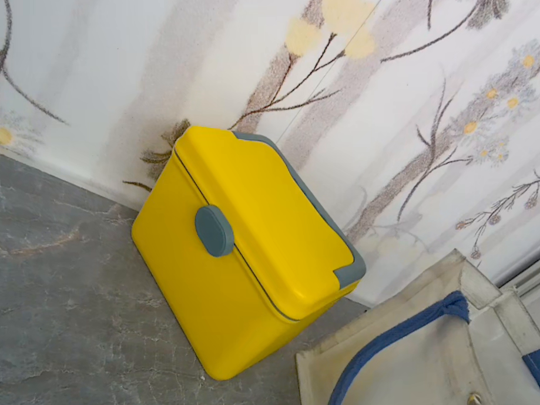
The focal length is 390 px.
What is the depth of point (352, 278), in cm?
40.6
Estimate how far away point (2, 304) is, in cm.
32.7
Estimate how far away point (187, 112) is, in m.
0.476
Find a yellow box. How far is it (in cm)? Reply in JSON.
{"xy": [248, 254], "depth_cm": 35.0}
